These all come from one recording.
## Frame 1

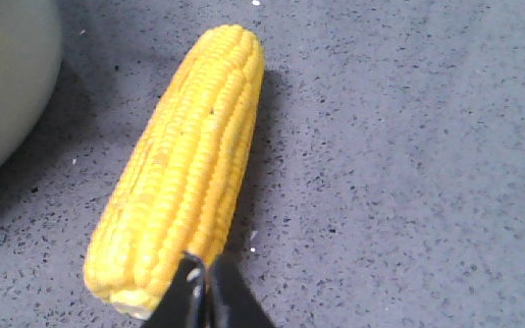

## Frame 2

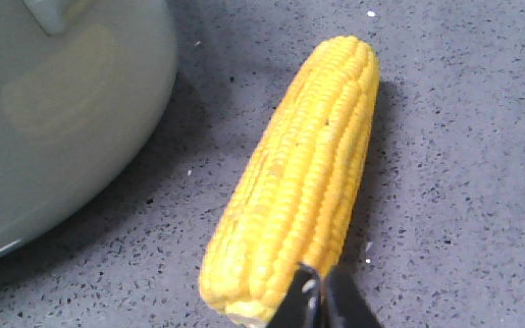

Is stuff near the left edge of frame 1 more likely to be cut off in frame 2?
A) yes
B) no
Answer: B
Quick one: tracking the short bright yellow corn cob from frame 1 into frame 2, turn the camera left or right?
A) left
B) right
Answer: B
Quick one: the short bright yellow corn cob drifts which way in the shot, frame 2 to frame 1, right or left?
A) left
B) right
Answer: A
